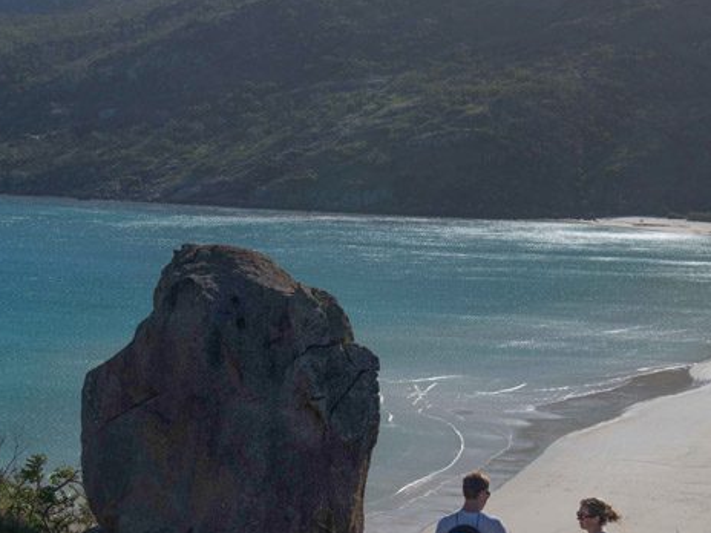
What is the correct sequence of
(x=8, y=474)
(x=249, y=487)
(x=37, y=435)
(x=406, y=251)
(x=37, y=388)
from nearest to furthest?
(x=249, y=487) < (x=8, y=474) < (x=37, y=435) < (x=37, y=388) < (x=406, y=251)

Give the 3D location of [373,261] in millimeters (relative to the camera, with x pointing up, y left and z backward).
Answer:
(265, -889, -68995)

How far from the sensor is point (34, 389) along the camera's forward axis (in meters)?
32.0

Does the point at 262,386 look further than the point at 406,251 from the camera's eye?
No

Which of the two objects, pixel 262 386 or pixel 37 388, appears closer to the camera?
pixel 262 386

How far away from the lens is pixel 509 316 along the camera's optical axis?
4962 cm

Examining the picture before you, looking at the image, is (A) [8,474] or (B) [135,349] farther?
(A) [8,474]

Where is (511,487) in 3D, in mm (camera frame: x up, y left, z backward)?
(-3762, -2626, -22494)

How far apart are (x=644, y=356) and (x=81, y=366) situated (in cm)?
1647

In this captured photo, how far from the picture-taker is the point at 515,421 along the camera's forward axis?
29.1m

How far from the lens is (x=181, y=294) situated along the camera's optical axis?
13.6 meters

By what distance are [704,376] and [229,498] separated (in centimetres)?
2465

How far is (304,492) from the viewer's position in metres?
12.8

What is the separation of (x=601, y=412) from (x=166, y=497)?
18591mm

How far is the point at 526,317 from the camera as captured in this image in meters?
49.2

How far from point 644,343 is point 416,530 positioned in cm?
2398

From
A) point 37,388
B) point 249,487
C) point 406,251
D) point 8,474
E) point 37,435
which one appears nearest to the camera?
point 249,487

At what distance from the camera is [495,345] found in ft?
138

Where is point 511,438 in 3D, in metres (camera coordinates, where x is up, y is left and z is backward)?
(-3.53, -3.16, -27.16)

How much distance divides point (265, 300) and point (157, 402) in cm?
154

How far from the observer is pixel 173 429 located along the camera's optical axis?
1326 centimetres

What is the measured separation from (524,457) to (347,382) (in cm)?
1250

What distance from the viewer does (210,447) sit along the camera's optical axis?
13.0 metres
